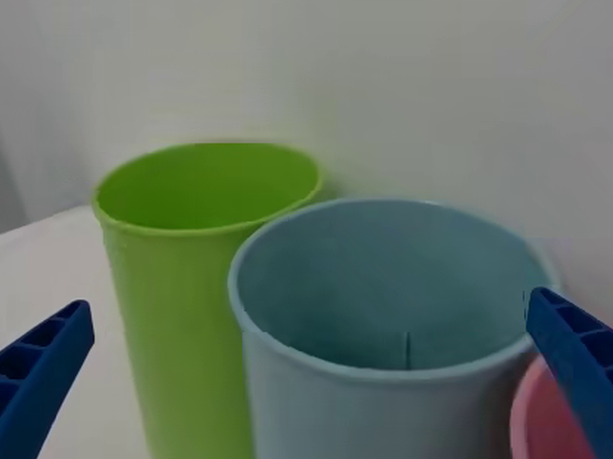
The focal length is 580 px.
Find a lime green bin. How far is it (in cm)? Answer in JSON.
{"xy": [172, 236], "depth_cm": 34.7}
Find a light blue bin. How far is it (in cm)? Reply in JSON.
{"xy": [383, 377], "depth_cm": 22.7}
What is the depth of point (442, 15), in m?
0.351
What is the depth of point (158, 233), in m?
0.349
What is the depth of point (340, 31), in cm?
41.9
